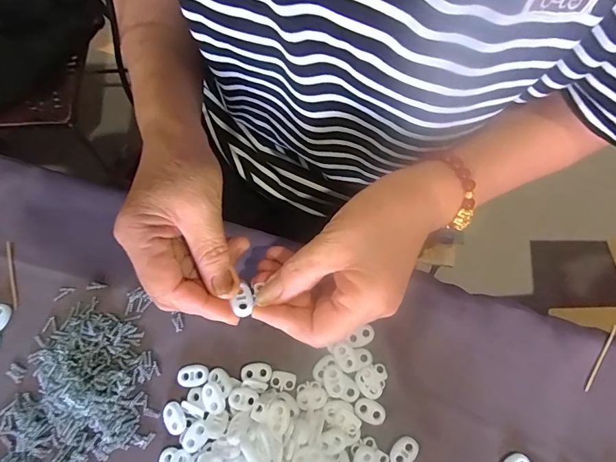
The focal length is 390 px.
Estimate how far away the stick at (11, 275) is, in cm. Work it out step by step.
Opposite edges: (8, 241), (15, 310)
True span: about 5.7 cm
Span in pixels = sqrt((15 - 8)^2 + (310 - 241)^2) = 69 px
Depth = focal length * true span / span in pixels = 390 * 5.7 / 69 = 32.2 cm
